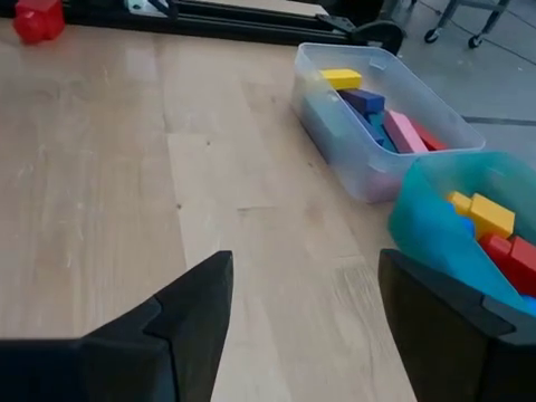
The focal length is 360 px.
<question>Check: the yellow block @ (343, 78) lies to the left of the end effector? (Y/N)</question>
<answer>N</answer>
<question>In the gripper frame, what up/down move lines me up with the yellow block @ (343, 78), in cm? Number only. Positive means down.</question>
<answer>-4.3</answer>
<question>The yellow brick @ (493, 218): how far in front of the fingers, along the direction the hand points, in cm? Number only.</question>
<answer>19.4</answer>
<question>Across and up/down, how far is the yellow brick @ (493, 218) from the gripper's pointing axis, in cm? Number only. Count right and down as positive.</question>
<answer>[+18.3, +6.7]</answer>
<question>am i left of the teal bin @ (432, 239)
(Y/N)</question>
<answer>Y</answer>
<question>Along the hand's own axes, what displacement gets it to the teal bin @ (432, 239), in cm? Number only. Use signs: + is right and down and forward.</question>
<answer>[+11.1, +6.6, +15.0]</answer>
